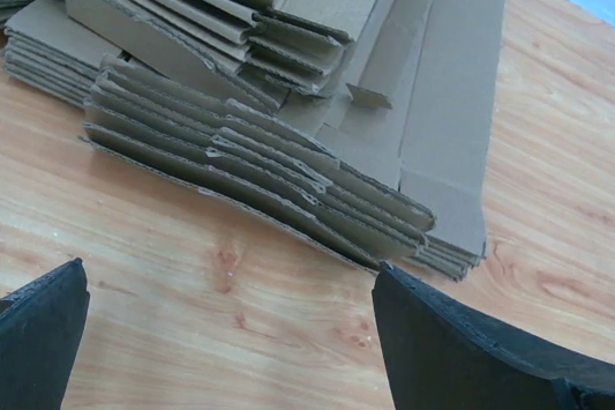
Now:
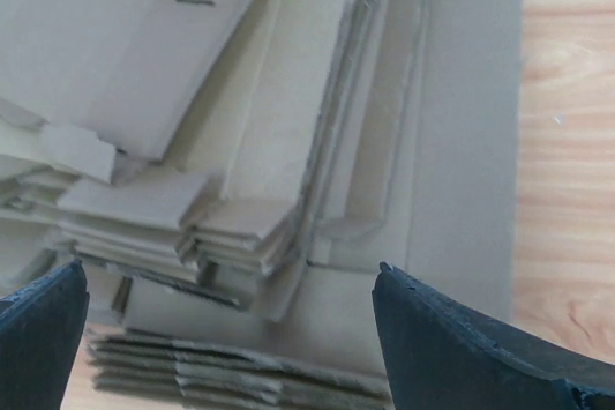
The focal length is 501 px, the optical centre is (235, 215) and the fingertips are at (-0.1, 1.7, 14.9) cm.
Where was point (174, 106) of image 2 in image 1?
out of view
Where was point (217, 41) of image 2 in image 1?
out of view
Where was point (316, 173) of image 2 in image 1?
[361, 36]
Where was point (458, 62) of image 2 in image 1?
[457, 27]
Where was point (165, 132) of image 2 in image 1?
out of view
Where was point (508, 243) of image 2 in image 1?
[480, 166]
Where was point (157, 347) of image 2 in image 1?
[201, 105]
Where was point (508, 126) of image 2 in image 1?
[488, 84]
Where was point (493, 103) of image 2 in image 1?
[479, 64]
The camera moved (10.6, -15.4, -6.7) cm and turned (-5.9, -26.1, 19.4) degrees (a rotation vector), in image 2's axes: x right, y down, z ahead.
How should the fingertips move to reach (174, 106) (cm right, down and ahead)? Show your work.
In image 1: out of view, so can't triangulate
Estimated depth ≈ 33.0 cm
Right of the camera = (x − centre x) × depth ÷ focal length = (174 − 235) × 33.0 ÷ 501 = -4.0 cm
Down from the camera = (y − centre y) × depth ÷ focal length = (106 − 215) × 33.0 ÷ 501 = -7.2 cm
From the fingertips = (right, down, depth) − fingertips = (-4.0, -7.2, 33.0) − (-0.1, 1.7, 14.9) = (-3.9, -8.9, 18.1) cm
Is that point where the fingertips would close? no
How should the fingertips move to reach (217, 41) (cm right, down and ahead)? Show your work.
In image 1: out of view, so can't triangulate
Estimated depth ≈ 33.8 cm
Right of the camera ≈ -1.2 cm
Down from the camera ≈ -11.9 cm
From the fingertips = (right, down, depth) − fingertips = (-1.2, -11.9, 33.8) − (-0.1, 1.7, 14.9) = (-1.1, -13.6, 18.9) cm
Is that point where the fingertips would close? no
